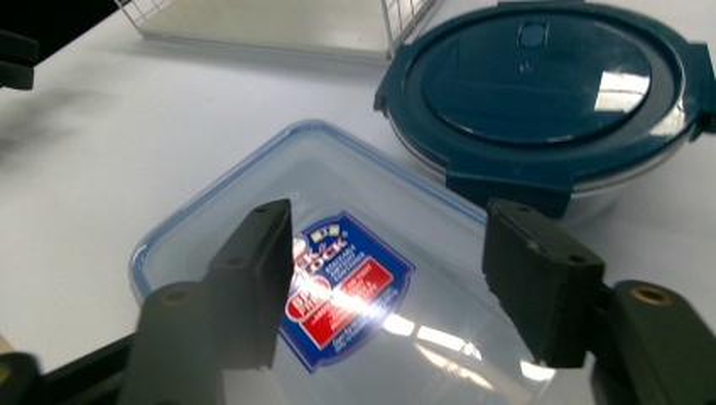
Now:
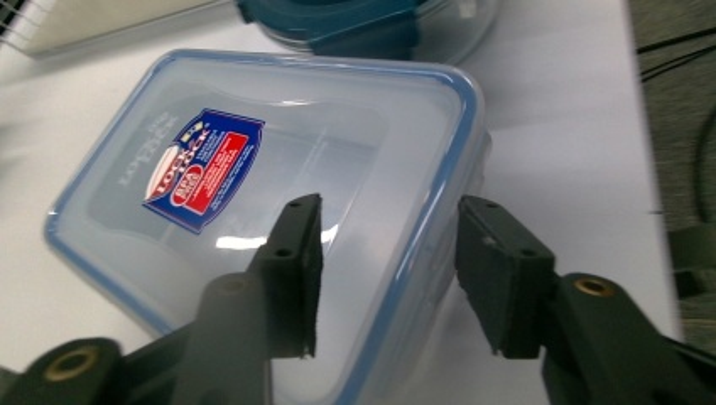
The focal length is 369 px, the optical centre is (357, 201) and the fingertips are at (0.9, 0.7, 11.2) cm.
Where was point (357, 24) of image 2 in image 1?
[508, 179]
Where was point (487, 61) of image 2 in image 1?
[600, 238]
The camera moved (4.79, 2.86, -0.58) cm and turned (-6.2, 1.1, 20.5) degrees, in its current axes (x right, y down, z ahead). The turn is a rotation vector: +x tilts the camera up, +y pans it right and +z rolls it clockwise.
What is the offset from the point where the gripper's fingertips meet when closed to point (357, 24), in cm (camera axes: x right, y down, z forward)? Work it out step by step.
Same point in image 1: (508, 179)
Lens distortion: small
Corrected for the turn = (508, 179) rotated by (6.2, -1.1, -20.5) degrees = (478, 88)
Parallax in x = 478 - 357 = 121 px
Pixels from centre = 478 - 357 = 121 px
Depth = (focal length × move right - pixels from centre × move ahead) / parallax = (369 × 4.79 - 121 × (-0.58)) / 121 = (1767.51 - (-70.18)) / 121 = 1837.69 / 121 = 15.2 cm
Right of the camera = (x - centre x) × depth / focal length = (357 - 357) × 15.2 / 369 = 0.0 cm
Down from the camera = (y - centre y) × depth / focal length = (24 - 201) × 15.2 / 369 = -7.3 cm
From the fingertips = (right, down, depth) - fingertips = (0.0, -7.3, 15.2) - (0.9, 0.7, 11.2) = (-0.9, -8.0, 4.0) cm
Between the fingers? no
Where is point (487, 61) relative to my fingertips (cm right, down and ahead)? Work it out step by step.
Same point in image 1: (600, 238)
Lens distortion: small
Corrected for the turn = (600, 238) rotated by (6.2, -1.1, -20.5) degrees = (582, 113)
Parallax in x = 582 - 487 = 95 px
Pixels from centre = 582 - 357 = 225 px
Depth = (focal length × move right - pixels from centre × move ahead) / parallax = (369 × 4.79 - 225 × (-0.58)) / 95 = (1767.51 - (-130.5)) / 95 = 1898.01 / 95 = 20.0 cm
Right of the camera = (x - centre x) × depth / focal length = (487 - 357) × 20.0 / 369 = 7.0 cm
Down from the camera = (y - centre y) × depth / focal length = (61 - 201) × 20.0 / 369 = -7.6 cm
From the fingertips = (right, down, depth) - fingertips = (7.0, -7.6, 20.0) - (0.9, 0.7, 11.2) = (6.1, -8.3, 8.8) cm
Between the fingers? no
